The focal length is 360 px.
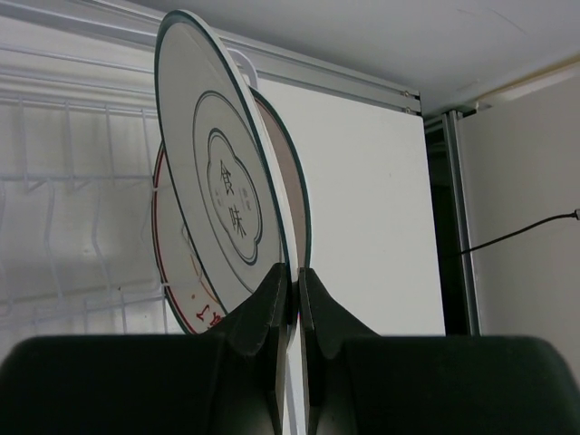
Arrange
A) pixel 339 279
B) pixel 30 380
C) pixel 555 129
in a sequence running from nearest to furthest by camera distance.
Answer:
pixel 30 380
pixel 339 279
pixel 555 129

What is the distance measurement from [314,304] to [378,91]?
0.54 m

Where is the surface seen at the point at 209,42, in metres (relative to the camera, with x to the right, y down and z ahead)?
(-0.034, -0.071, 0.140)

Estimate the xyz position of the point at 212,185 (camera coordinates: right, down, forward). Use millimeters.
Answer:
(-47, -20, 199)

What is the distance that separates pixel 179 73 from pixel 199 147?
3.8 centimetres

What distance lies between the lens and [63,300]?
29.2 centimetres

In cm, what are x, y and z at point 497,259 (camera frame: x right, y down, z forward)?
(40.9, 7.7, 71.8)

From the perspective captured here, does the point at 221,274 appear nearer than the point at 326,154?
Yes

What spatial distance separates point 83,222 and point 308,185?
0.25 meters

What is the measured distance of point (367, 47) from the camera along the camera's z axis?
51.5 cm

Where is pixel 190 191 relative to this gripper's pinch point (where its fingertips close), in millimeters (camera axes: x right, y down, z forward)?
(-66, -41, 82)

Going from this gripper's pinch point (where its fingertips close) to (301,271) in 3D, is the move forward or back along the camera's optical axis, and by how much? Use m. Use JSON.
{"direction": "back", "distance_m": 0.019}

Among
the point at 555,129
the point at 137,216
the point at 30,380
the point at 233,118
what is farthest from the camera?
the point at 555,129

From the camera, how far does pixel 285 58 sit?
46.7 centimetres

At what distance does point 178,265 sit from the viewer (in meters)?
0.33

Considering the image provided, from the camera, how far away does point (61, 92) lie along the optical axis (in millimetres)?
309

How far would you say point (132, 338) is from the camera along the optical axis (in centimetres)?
3.4

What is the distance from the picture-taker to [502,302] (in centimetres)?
71.1

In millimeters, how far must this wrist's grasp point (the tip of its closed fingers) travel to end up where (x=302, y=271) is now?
21

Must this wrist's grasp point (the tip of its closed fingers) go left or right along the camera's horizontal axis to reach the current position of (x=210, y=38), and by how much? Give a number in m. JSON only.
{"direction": "left", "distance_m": 0.031}

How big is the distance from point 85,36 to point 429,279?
54.3cm

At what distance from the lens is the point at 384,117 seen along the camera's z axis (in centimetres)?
55.4

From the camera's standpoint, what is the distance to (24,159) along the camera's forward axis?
287mm

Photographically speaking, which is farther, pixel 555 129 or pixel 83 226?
pixel 555 129

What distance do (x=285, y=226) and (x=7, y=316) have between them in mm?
271

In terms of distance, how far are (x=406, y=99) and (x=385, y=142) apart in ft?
0.41

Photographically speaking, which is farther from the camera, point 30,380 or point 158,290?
point 158,290
